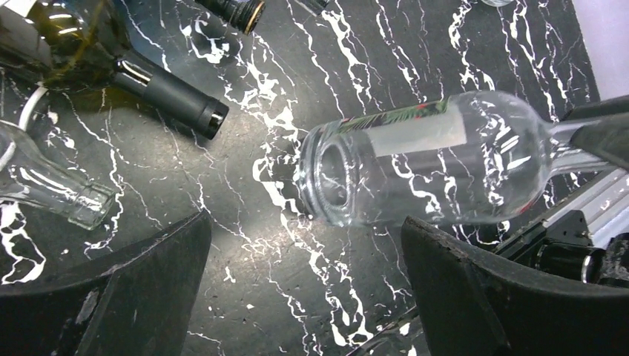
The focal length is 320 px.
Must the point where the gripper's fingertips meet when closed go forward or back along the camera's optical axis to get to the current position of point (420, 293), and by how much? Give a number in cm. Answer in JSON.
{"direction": "back", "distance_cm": 2.5}

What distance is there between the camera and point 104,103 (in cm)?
25.1

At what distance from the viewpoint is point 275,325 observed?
0.970 feet

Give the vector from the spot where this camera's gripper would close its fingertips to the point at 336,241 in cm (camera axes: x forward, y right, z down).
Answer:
(17.1, 3.0, 4.2)

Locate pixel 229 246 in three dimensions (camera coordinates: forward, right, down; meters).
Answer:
(0.283, -0.070, 0.058)

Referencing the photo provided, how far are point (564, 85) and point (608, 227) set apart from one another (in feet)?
0.748

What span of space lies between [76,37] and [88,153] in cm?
9.1

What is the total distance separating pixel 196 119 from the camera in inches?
9.02

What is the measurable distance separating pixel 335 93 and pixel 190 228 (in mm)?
237

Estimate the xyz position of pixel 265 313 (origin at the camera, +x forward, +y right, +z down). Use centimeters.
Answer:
(29.3, -4.0, 12.1)

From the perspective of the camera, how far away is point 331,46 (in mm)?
324

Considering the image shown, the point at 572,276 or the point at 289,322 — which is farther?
the point at 572,276

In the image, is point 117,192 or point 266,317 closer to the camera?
point 117,192

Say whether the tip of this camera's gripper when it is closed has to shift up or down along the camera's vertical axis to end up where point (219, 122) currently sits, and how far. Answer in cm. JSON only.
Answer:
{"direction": "up", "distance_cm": 6.0}

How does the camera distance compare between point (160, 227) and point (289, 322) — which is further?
point (289, 322)

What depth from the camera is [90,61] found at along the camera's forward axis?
0.651 ft

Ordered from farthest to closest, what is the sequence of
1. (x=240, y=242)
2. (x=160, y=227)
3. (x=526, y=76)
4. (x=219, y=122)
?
1. (x=526, y=76)
2. (x=240, y=242)
3. (x=160, y=227)
4. (x=219, y=122)

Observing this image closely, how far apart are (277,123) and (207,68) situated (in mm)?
78

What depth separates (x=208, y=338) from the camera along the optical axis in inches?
10.80

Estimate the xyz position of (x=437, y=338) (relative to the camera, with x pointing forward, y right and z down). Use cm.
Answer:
(10.7, 4.3, 5.3)

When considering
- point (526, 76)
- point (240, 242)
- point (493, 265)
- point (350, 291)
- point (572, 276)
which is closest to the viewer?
point (493, 265)

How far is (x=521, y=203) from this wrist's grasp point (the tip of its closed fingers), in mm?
135

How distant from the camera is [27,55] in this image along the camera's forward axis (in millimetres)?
184

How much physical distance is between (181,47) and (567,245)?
49.0 cm

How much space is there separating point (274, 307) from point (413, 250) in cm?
20.0

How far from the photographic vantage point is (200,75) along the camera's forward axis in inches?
10.93

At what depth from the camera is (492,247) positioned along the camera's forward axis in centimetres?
39.8
